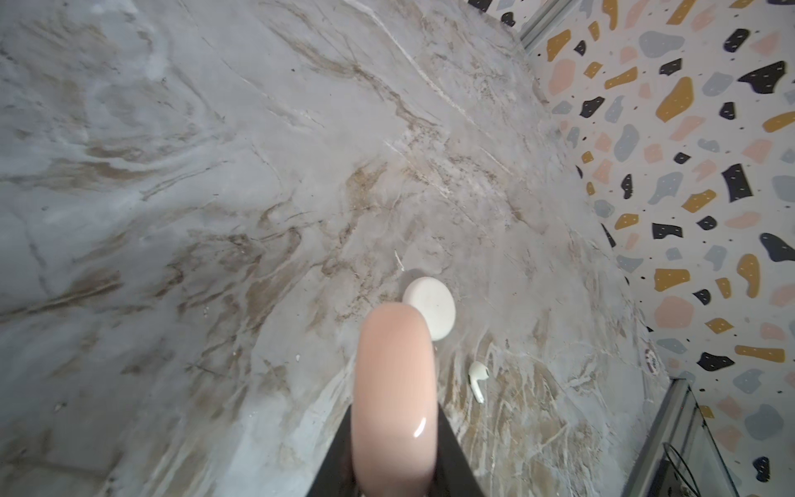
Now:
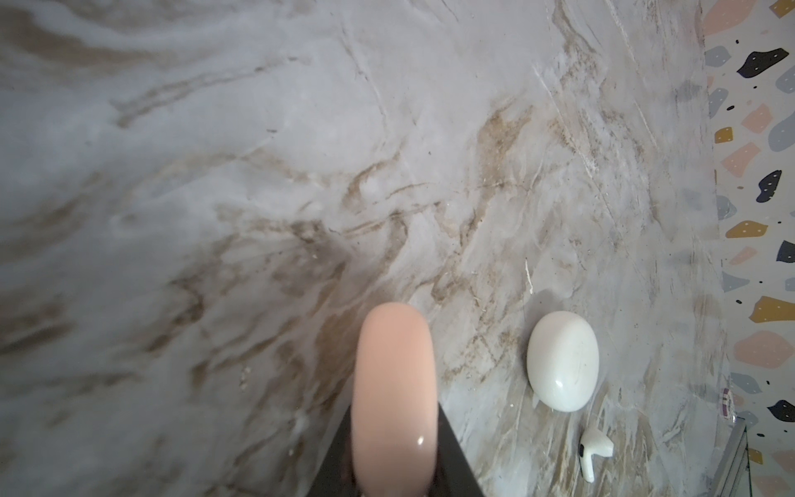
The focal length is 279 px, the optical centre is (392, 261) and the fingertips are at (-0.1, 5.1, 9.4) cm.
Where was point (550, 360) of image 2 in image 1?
[410, 304]
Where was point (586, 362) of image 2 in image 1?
[438, 304]
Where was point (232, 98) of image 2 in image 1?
[195, 182]
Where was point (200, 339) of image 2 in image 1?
[181, 291]
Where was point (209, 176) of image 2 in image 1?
[184, 217]
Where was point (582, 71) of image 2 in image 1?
[427, 137]
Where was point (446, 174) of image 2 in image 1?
[325, 205]
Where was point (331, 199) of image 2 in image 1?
[251, 223]
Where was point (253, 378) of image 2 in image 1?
[210, 312]
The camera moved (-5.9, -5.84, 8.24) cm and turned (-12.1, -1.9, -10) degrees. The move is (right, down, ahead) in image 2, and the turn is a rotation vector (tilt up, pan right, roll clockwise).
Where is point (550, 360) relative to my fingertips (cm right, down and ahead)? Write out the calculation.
Same point in image 1: (410, 304)
Lens distortion: small
With the camera's turn undone = (410, 304) rotated by (12.1, 1.9, 10) degrees = (416, 248)
Parallax in x = 416 - 550 = -134 px
Pixels from centre = 416 - 392 = 24 px
Depth = (focal length * move right - pixels from centre * move ahead) / parallax = (279 * (-5.9) - 24 * 8.24) / (-134) = (-1646.1 - 197.76) / (-134) = -1843.86 / (-134) = 13.8 cm
Right of the camera ≈ 7.9 cm
Down from the camera ≈ 4.5 cm
Offset = (right, down, depth) - fingertips = (7.9, 4.5, 13.8) - (-0.1, 5.1, 9.4) = (8.0, -0.6, 4.4) cm
Between the fingers? no
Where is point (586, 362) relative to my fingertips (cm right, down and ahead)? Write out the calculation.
Same point in image 1: (438, 304)
Lens distortion: small
With the camera's turn undone = (438, 304) rotated by (12.1, 1.9, 10) degrees = (444, 253)
Parallax in x = 444 - 586 = -142 px
Pixels from centre = 444 - 392 = 52 px
Depth = (focal length * move right - pixels from centre * move ahead) / parallax = (279 * (-5.9) - 52 * 8.24) / (-142) = (-1646.1 - 428.48) / (-142) = -2074.58 / (-142) = 14.6 cm
Right of the camera ≈ 10.2 cm
Down from the camera ≈ 4.9 cm
Offset = (right, down, depth) - fingertips = (10.2, 4.9, 14.6) - (-0.1, 5.1, 9.4) = (10.3, -0.2, 5.2) cm
Between the fingers? no
